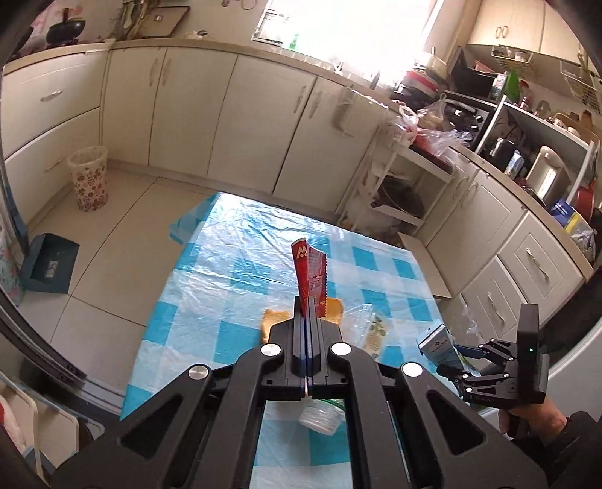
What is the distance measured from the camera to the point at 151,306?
61.2 cm

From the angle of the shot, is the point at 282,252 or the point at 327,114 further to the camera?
the point at 327,114

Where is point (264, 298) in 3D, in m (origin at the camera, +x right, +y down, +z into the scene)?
(-0.048, 0.073, 0.307)

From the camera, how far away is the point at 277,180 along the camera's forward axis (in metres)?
1.148

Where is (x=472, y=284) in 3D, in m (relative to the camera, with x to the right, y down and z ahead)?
(0.671, 0.158, 0.710)

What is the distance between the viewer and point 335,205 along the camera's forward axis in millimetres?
1256

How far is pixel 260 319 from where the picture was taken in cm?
28.0

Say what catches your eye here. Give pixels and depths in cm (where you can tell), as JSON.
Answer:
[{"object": "patterned bin", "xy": [88, 179]}, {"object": "table", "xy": [233, 263], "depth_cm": 32.9}, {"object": "red wrapper", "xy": [311, 278]}]

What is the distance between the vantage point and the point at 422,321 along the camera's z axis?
0.379m

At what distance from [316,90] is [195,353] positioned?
1034mm

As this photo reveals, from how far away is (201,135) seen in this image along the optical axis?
0.963 metres

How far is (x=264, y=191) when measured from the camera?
1183mm

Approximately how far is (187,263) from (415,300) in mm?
418

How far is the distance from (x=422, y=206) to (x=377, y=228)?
273 millimetres

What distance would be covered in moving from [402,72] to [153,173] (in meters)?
1.595

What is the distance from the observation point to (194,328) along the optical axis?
234 mm

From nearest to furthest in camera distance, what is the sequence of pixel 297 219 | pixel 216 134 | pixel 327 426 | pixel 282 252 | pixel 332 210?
pixel 327 426, pixel 282 252, pixel 297 219, pixel 216 134, pixel 332 210

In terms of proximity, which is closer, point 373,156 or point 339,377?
point 339,377
